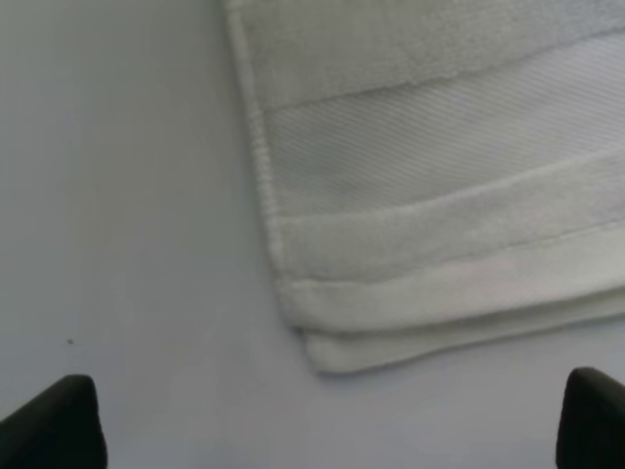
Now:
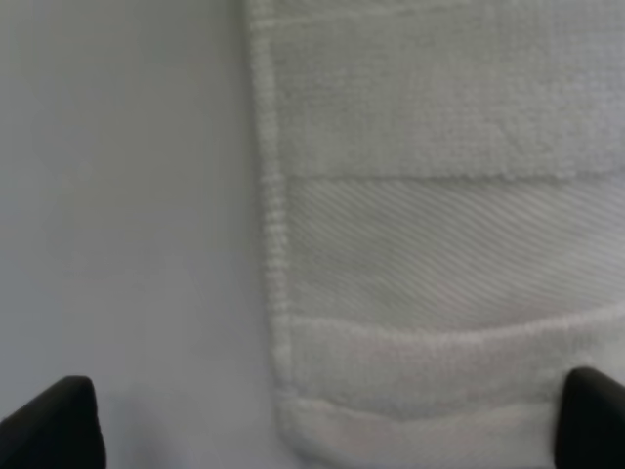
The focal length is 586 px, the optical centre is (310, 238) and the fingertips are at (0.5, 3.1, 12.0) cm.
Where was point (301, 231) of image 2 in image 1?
[278, 149]
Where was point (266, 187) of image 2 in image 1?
[250, 121]
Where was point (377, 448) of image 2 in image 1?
[354, 311]
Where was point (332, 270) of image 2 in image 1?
[304, 175]
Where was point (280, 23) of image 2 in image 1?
[247, 1]
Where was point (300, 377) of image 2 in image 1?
[291, 265]
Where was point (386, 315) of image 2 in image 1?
[346, 201]
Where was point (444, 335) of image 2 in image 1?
[388, 209]
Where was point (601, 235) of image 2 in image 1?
[486, 120]
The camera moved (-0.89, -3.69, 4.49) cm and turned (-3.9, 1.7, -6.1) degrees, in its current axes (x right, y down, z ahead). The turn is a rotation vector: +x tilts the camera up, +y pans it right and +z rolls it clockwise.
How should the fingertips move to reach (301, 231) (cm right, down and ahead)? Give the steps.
Same point in image 1: (278, 149)
Lens distortion: small
With the camera's turn undone = (278, 149) rotated by (3.9, -1.7, 6.1) degrees = (272, 104)
Shift in y = 104 - 231 = -127 px
Pixels from centre = 104 - 238 = -134 px
Depth = (focal length * move down - pixels from centre * move ahead) / shift = (586 * (-3.69) - (-134) * 4.49) / (-127) = (-2162.34 - (-601.66)) / (-127) = -1560.68 / (-127) = 12.3 cm
Right of the camera = (x - centre x) * depth / focal length = (301 - 310) * 12.3 / 586 = -0.2 cm
Down from the camera = (y - centre y) * depth / focal length = (231 - 238) * 12.3 / 586 = -0.1 cm
Offset = (right, down, depth) - fingertips = (-0.2, -0.1, 12.3) - (0.5, 3.1, 12.0) = (-0.7, -3.2, 0.3) cm
Is that point where the fingertips would close? no
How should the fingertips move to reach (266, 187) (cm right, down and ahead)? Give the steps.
Same point in image 1: (250, 121)
Lens distortion: small
With the camera's turn undone = (250, 121) rotated by (3.9, -1.7, 6.1) degrees = (246, 72)
Shift in y = 72 - 187 = -115 px
Pixels from centre = 72 - 238 = -166 px
Depth = (focal length * move down - pixels from centre * move ahead) / shift = (586 * (-3.69) - (-166) * 4.49) / (-115) = (-2162.34 - (-745.34)) / (-115) = -1417 / (-115) = 12.3 cm
Right of the camera = (x - centre x) * depth / focal length = (266 - 310) * 12.3 / 586 = -0.9 cm
Down from the camera = (y - centre y) * depth / focal length = (187 - 238) * 12.3 / 586 = -1.1 cm
Offset = (right, down, depth) - fingertips = (-0.9, -1.1, 12.3) - (0.5, 3.1, 12.0) = (-1.4, -4.2, 0.3) cm
Is that point where the fingertips would close? no
